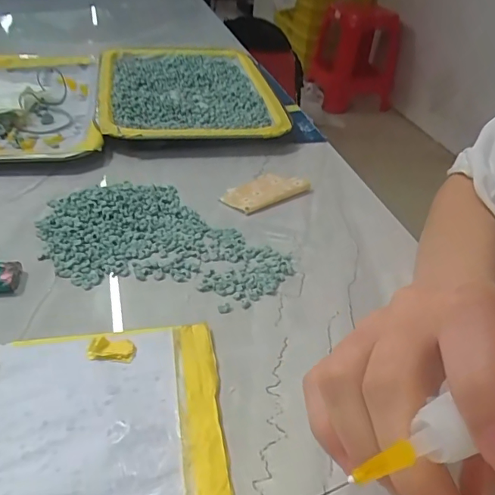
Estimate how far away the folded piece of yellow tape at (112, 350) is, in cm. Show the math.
Endpoints: (88, 347), (136, 350)
True size: about 2.6 cm
Size in pixels = sqrt((136 - 88)^2 + (350 - 347)^2) = 48 px
Focal length: about 470 px
Distance from the camera = focal length * true size / size in pixels = 470 * 2.6 / 48 = 25.5 cm
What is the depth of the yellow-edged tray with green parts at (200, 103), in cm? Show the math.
Endpoints: (97, 107), (285, 108)
True size: about 21.5 cm
Size in pixels = sqrt((285 - 97)^2 + (108 - 107)^2) = 188 px
Distance from the camera = focal length * true size / size in pixels = 470 * 21.5 / 188 = 53.8 cm
